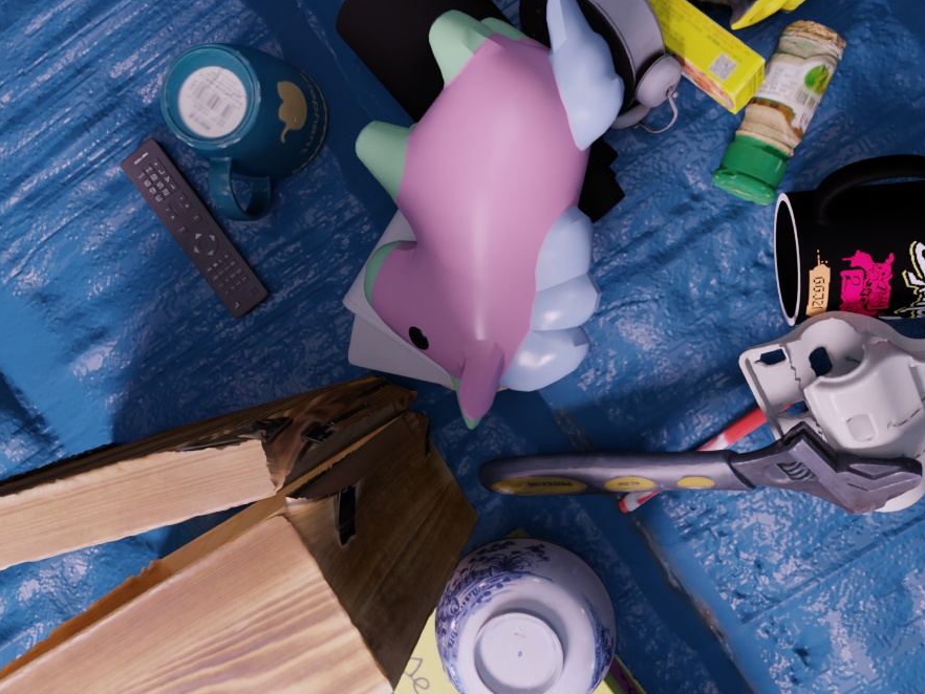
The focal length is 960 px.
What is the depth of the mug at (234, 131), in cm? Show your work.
Edges: (244, 46), (244, 220)
Physical span ~ 11.2 cm
Span in pixels = 220 - 46 = 174 px
Depth = focal length * physical span / span in pixels = 960 * 11.2 / 174 = 61.8 cm
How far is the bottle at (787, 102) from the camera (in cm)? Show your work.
Edges: (822, 25), (738, 198)
Physical span ~ 12.0 cm
Span in pixels = sqrt((822 - 738)**2 + (198 - 25)**2) = 192 px
Depth = focal length * physical span / span in pixels = 960 * 12.0 / 192 = 60.0 cm
